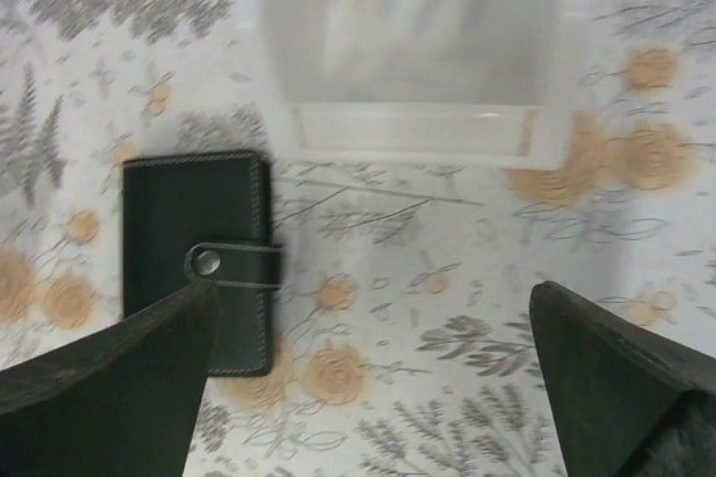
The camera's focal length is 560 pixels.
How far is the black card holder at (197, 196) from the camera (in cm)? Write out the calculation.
True size ~ 7.6 cm
Edge pixels: (123, 264), (280, 264)
Apparent size = 280 - 123 = 157 px
Depth = focal length * true size / apparent size = 560 * 7.6 / 157 = 27.1 cm
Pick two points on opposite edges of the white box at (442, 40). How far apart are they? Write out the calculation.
True size ~ 11.7 cm
Edge pixels: (242, 40), (587, 40)
Apparent size = 587 - 242 = 345 px
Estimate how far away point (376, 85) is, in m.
0.261
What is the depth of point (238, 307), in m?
0.251
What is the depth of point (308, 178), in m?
0.265
